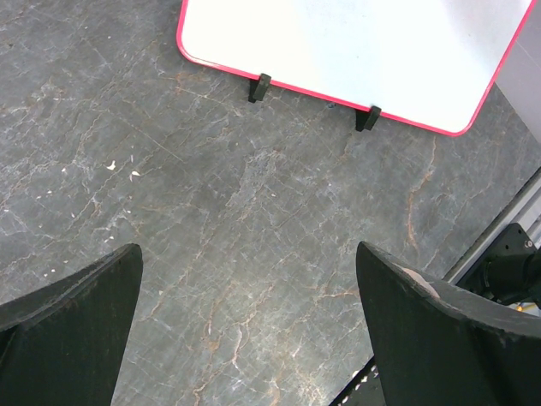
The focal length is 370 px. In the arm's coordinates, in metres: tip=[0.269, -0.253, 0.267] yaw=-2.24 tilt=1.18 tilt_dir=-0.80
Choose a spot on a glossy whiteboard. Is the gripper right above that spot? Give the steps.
Glossy whiteboard: pixel (404, 56)
Going straight down, the gripper lands at: (175, 287)
Gap right in the image ≈ 0.260 m
Gap up in the image ≈ 0.284 m
Image right, in the arm's axes = (cos(yaw), sin(yaw)) = (cos(-2.24), sin(-2.24)) = (-0.620, -0.784)
Image up, in the arm's axes = (-sin(yaw), cos(yaw)) = (0.784, -0.620)
Move = gap right × image right + gap up × image up = 0.260 × (-0.620, -0.784) + 0.284 × (0.784, -0.620) = (0.061, -0.380) m
New position = tip + move = (0.269, -0.253) + (0.061, -0.380) = (0.330, -0.633) m
Length of the move = √(0.061² + (-0.380)²) = 0.385 m
Lined up (within 0.02 m)? 0.385 ≥ 0.02, so no
